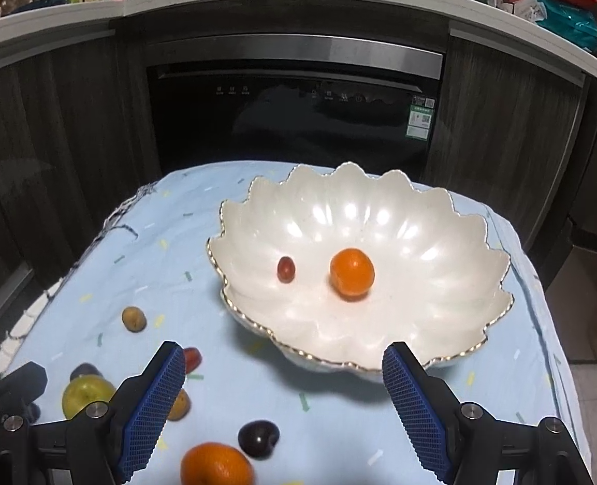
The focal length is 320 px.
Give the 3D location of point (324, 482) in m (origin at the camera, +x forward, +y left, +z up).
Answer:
(0.170, -0.020, -0.160)

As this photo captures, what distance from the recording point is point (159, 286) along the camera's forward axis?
30.5 cm

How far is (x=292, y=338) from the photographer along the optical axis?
25.0 cm

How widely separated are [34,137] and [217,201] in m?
0.332

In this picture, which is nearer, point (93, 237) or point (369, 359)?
point (369, 359)

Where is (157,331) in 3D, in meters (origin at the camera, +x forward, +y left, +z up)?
(0.262, 0.127, -0.080)

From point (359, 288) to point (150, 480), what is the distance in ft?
0.767

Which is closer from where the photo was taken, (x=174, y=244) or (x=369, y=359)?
(x=369, y=359)

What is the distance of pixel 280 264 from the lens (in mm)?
314

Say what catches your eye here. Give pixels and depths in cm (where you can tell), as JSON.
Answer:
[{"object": "white scalloped bowl", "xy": [434, 232], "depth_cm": 34.8}, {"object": "green apple", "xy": [88, 396]}, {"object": "red grape", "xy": [286, 269], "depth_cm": 30.9}, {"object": "dark oven door", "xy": [294, 118], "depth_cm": 58.4}]

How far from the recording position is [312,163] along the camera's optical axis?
2.090 feet

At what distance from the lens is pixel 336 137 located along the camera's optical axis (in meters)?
0.593

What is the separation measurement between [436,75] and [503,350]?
45.6 cm

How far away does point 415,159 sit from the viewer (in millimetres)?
585

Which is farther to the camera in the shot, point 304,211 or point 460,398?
point 304,211

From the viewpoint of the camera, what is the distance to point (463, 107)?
497 millimetres

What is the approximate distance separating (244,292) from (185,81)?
0.504m

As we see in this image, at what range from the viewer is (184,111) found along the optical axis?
605 millimetres
